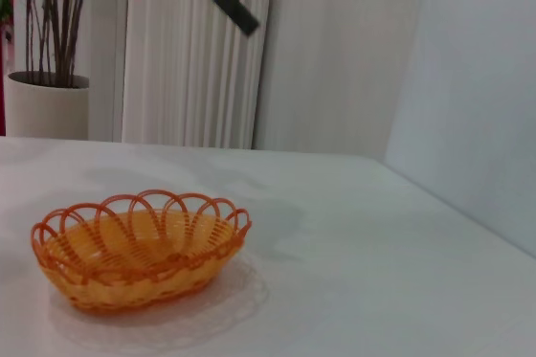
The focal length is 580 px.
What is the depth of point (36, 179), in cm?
61.3
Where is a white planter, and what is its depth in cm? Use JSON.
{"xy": [46, 103], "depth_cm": 214.3}
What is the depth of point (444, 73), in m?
0.764
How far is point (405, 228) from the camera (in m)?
0.639
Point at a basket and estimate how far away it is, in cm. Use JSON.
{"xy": [137, 249], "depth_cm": 47.3}
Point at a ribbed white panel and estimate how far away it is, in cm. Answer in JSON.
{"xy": [189, 71], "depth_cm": 168.9}
